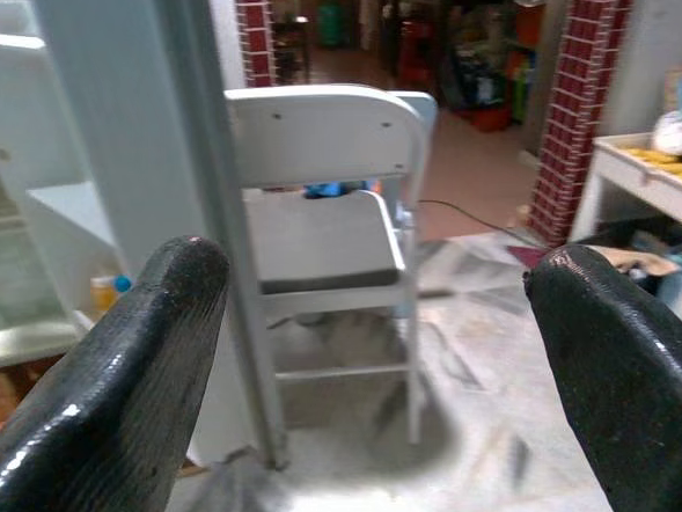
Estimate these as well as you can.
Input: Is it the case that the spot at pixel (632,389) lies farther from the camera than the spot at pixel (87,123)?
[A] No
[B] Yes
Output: A
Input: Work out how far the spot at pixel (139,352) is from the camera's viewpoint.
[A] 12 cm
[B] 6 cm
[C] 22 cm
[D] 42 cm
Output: B
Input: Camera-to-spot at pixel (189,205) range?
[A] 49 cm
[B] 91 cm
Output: A
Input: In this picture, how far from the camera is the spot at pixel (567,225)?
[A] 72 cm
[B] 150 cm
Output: B
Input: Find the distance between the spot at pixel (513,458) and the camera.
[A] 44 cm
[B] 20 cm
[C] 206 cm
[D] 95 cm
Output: D
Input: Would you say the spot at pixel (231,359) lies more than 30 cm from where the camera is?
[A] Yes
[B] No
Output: A
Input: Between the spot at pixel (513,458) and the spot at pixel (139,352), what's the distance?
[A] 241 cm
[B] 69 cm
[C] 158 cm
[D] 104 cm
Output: D
